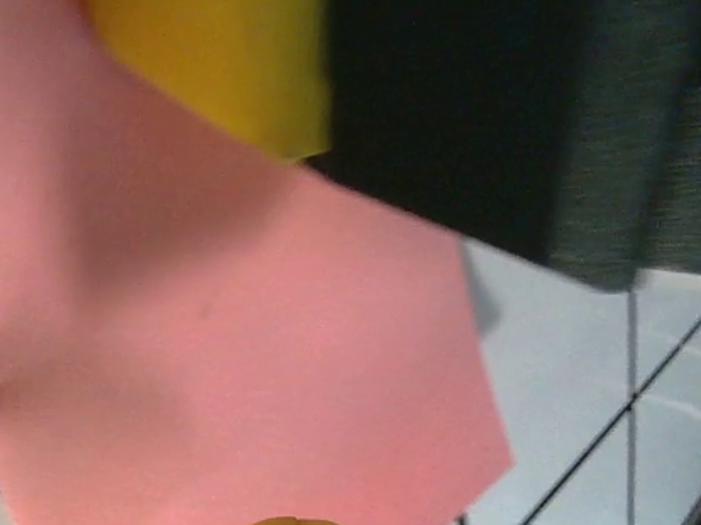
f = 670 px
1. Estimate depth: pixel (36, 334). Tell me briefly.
The depth is 0.082 metres.
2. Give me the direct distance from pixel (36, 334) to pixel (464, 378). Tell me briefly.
It comes to 0.103 metres.
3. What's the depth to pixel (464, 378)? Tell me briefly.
The depth is 0.158 metres.
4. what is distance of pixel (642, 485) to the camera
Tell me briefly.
0.264 metres, roughly.
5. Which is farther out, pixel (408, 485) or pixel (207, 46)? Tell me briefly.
Pixel (408, 485), it's more distant.
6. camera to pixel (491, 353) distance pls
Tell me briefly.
Around 0.166 metres.
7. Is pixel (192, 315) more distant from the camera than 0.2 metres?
no
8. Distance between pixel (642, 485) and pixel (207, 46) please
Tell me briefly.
Somewhere around 0.258 metres.
